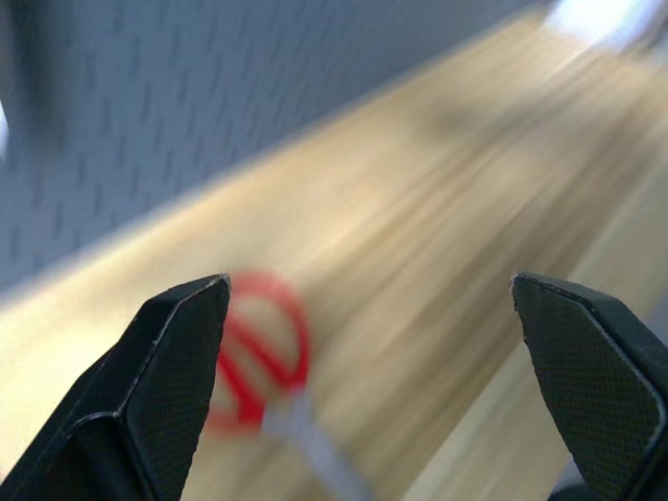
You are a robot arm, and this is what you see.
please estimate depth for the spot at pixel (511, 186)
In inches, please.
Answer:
It's roughly 13.1 inches from the lens.
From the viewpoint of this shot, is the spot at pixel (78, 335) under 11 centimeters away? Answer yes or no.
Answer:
no
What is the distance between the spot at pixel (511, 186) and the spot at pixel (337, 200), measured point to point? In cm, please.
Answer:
Straight line: 14.3 centimeters.
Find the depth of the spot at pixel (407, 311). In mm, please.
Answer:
256 millimeters from the camera.
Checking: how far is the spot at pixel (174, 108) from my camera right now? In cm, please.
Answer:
The spot at pixel (174, 108) sits about 26.4 centimeters away.
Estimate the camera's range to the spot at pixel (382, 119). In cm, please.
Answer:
37.9 centimeters, roughly.
